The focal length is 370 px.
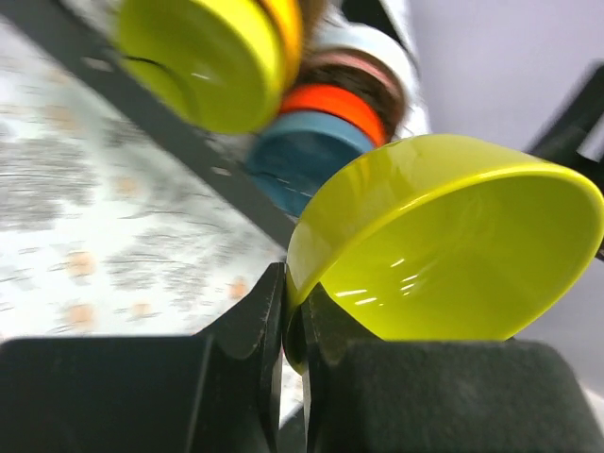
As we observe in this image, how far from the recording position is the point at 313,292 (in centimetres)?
11.1

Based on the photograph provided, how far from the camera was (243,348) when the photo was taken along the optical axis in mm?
69

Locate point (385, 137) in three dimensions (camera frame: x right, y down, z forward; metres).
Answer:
(0.078, -0.080, 0.319)

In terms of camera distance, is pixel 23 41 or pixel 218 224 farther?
pixel 218 224

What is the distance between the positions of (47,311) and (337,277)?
0.618ft

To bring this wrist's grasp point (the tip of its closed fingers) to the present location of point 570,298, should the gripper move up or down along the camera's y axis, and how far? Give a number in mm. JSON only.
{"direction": "down", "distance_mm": 98}

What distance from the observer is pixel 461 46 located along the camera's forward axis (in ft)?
1.92

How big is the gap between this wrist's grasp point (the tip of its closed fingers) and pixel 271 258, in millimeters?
220

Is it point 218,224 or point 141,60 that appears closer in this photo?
point 141,60

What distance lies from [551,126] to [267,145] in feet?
0.63

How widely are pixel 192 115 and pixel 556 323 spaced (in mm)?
695

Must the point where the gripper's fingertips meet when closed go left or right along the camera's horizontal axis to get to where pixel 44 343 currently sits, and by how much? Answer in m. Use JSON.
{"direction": "left", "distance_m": 0.022}

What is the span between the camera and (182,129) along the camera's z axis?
0.23m

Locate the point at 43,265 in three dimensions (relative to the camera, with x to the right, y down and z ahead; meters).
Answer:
(-0.158, 0.022, 0.231)

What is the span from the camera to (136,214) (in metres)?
0.27

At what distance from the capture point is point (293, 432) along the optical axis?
0.39 m

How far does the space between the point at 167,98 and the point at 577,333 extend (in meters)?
0.73

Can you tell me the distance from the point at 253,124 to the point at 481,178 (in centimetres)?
19.6

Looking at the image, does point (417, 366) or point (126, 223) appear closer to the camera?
point (417, 366)

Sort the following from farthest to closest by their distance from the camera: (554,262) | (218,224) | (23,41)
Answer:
(218,224), (23,41), (554,262)

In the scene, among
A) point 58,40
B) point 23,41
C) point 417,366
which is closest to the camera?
point 417,366

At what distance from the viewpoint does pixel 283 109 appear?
289 millimetres

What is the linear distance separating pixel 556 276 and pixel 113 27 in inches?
10.60

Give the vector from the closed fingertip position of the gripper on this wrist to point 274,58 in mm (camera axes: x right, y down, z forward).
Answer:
(-11, -121, 73)

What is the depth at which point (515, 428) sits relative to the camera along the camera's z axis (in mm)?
29

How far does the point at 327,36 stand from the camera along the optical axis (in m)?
0.31

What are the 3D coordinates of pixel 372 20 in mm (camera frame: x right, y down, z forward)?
(88, -236, 413)
